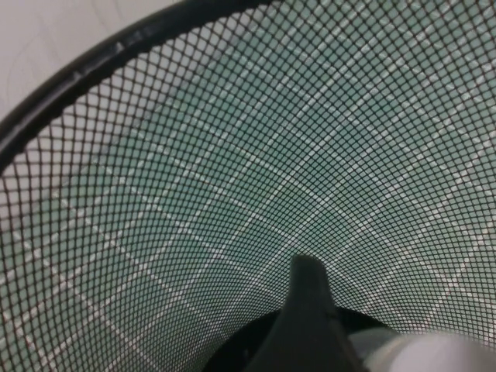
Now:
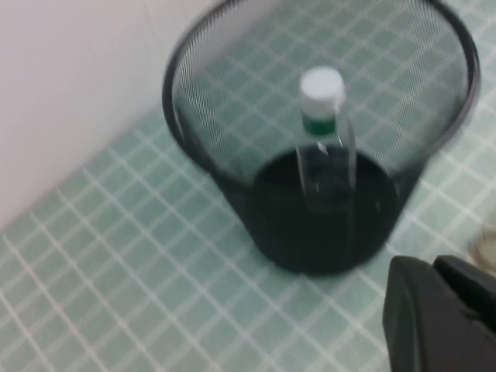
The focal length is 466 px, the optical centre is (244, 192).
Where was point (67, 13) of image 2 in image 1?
out of view
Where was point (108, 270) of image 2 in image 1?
out of view
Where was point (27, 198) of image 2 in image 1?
out of view
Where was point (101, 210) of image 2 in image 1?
out of view
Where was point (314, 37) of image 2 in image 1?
[262, 112]
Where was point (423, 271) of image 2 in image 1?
on the gripper
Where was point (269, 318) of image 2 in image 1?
out of view
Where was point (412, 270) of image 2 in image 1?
on the gripper
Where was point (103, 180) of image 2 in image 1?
out of view
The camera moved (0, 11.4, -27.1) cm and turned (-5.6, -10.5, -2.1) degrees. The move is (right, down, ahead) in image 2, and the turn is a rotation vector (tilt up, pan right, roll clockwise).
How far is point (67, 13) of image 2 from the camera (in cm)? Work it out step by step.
Same point in image 1: out of view, so can't triangulate
Estimated depth ≈ 53.6 cm
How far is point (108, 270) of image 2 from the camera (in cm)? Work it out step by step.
Same point in image 1: out of view, so can't triangulate
Estimated depth ≈ 61.7 cm
